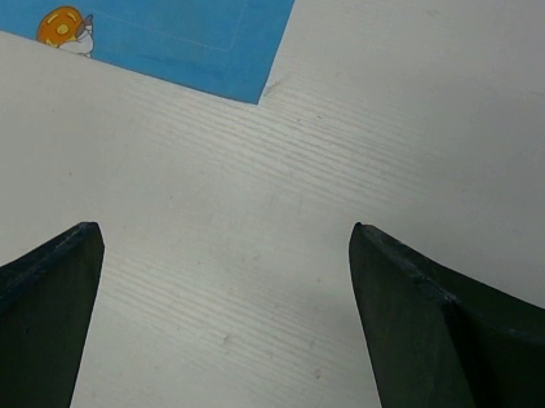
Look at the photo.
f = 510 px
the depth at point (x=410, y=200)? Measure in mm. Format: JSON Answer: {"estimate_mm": 279}
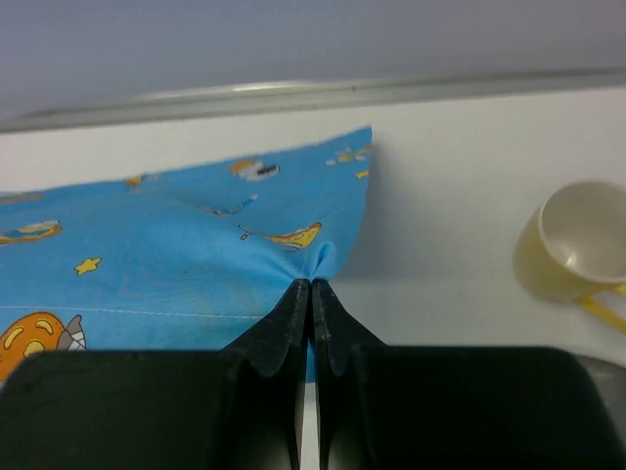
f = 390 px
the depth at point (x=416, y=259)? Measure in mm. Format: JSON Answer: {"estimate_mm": 382}
